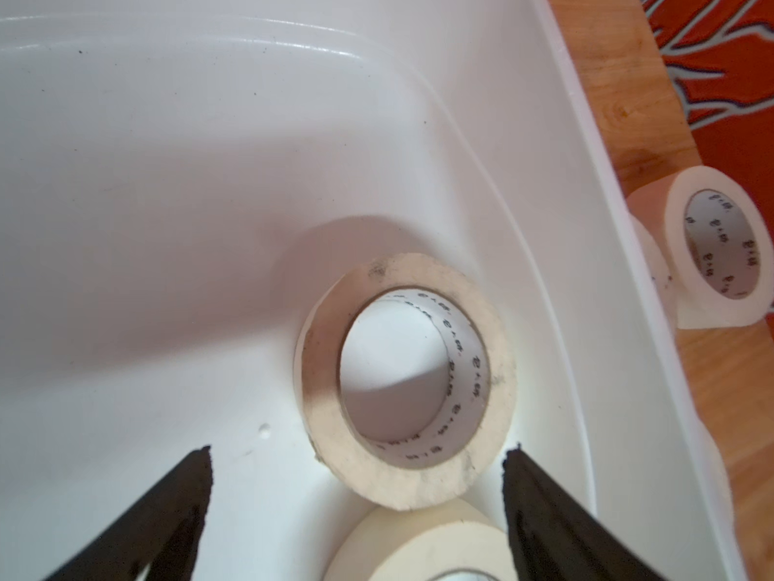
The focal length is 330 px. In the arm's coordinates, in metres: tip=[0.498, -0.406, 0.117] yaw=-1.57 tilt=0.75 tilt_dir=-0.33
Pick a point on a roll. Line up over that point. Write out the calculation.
Roll: at (407, 474)
Spot straight below the gripper: (318, 431)
Error right in the picture: about 0.042 m
Error up in the picture: about -0.019 m
Picture right, in the arm's axes = (cos(yaw), sin(yaw)) = (cos(-1.57), sin(-1.57)) = (0.001, -1.000)
Picture up, in the arm's axes = (-sin(yaw), cos(yaw)) = (1.000, 0.001)
Move = error right * picture right + error up * picture up = 0.042 * (0.001, -1.000) + (-0.019) * (1.000, 0.001) = (-0.019, -0.042) m
New position = tip + move = (0.498, -0.406) + (-0.019, -0.042) = (0.479, -0.448) m
Distance to move = sqrt((-0.019)^2 + (-0.042)^2) = 0.046 m
Already lined up (within 0.02 m)? 0.046 >= 0.02, so no
